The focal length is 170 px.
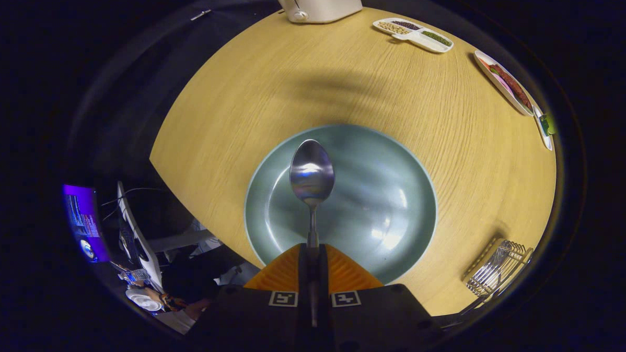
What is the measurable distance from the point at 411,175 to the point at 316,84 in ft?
0.600

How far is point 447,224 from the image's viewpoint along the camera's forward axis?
15.6 cm

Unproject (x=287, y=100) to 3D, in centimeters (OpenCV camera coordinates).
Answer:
(-3.6, -12.0, 21.4)

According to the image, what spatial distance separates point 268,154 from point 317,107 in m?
0.096

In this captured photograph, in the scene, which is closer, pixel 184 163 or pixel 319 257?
pixel 319 257

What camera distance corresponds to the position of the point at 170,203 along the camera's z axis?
80.9 centimetres

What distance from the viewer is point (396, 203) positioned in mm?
168

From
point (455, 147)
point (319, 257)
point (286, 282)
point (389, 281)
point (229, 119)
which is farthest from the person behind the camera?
point (229, 119)

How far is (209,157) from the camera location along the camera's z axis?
232mm

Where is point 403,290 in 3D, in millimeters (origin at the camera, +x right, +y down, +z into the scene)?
(45, 65, 58)

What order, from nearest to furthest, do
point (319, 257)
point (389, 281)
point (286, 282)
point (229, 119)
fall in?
1. point (286, 282)
2. point (319, 257)
3. point (389, 281)
4. point (229, 119)

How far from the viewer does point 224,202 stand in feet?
0.721

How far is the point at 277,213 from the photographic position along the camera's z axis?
194 mm

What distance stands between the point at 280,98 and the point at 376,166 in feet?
0.546

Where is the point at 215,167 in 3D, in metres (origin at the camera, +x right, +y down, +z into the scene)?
(-0.146, -0.016, 0.228)

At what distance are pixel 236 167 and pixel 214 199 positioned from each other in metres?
0.069

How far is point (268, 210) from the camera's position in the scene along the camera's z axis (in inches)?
7.70

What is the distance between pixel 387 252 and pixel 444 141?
0.561ft

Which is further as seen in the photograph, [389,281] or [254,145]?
[254,145]

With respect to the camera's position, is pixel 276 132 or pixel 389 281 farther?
pixel 276 132

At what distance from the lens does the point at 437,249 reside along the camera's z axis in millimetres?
153

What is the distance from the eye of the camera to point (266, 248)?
18.4cm

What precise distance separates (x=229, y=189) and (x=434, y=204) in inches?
10.02
